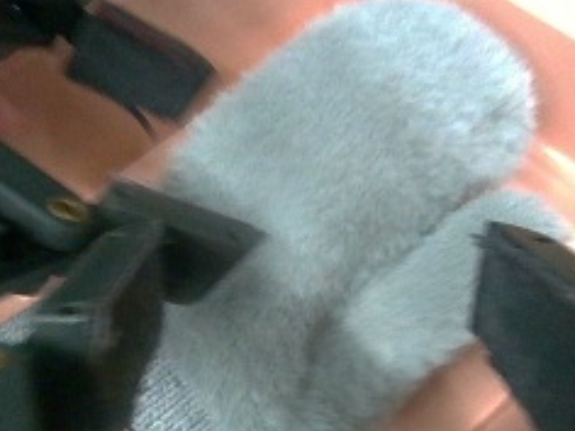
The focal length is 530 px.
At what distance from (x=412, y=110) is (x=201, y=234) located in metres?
0.09

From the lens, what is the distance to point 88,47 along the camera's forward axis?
0.15 metres

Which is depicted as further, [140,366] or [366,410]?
[366,410]

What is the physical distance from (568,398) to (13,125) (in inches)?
7.67

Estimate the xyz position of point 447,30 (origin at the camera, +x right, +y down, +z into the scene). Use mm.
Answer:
(51, -59, 174)

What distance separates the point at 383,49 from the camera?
0.526 ft

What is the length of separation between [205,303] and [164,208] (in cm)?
4.8

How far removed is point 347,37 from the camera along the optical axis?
0.16 metres

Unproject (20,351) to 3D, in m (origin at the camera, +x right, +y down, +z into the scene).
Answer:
(-0.031, 0.016, 0.060)

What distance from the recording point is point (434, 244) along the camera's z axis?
148mm

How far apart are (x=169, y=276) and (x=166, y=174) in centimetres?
6.7

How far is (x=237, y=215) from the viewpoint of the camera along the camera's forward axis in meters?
0.14

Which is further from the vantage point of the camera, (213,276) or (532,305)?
(213,276)

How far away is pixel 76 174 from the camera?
0.23m

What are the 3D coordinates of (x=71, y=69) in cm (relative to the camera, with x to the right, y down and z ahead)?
(-6.1, -4.1, 14.9)

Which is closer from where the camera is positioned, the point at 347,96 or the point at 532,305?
the point at 532,305

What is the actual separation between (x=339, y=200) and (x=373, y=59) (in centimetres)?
4.7

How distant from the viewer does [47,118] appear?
0.20 metres

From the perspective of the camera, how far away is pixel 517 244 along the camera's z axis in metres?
0.09

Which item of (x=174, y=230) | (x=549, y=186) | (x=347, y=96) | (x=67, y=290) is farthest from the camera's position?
(x=549, y=186)

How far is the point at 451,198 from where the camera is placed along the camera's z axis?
15.6cm

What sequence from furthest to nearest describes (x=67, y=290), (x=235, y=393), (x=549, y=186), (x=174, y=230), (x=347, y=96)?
(x=549, y=186)
(x=347, y=96)
(x=235, y=393)
(x=174, y=230)
(x=67, y=290)
